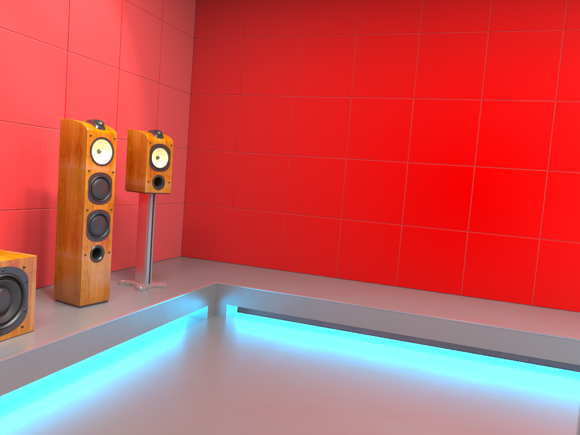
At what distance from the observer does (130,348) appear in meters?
2.92

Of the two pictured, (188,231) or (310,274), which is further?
(188,231)

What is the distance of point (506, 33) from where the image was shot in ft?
12.1

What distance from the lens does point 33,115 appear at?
9.79 ft

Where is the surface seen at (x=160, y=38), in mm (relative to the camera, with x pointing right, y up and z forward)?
(-1055, 1450, 4076)

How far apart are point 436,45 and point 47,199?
299 cm

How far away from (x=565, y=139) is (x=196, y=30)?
10.4 feet

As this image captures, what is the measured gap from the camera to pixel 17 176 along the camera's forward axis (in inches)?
115

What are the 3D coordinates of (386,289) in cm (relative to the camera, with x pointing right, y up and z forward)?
(75, -56, 391)

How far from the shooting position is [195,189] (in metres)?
4.62

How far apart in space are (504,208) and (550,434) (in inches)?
73.7

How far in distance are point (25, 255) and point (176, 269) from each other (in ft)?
5.92

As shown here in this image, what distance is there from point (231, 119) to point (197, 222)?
99 centimetres

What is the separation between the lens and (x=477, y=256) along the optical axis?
151 inches

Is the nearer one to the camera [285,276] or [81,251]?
[81,251]

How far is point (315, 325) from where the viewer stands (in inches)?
144

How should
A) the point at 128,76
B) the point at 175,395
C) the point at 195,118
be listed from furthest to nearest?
the point at 195,118 > the point at 128,76 > the point at 175,395

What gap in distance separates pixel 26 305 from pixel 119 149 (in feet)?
5.58

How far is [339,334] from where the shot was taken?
11.5ft

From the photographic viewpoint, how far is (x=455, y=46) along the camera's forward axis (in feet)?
12.5

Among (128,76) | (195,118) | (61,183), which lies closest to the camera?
(61,183)

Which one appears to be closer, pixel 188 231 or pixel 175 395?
pixel 175 395

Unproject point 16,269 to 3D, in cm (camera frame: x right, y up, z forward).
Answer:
(-122, -23, 223)
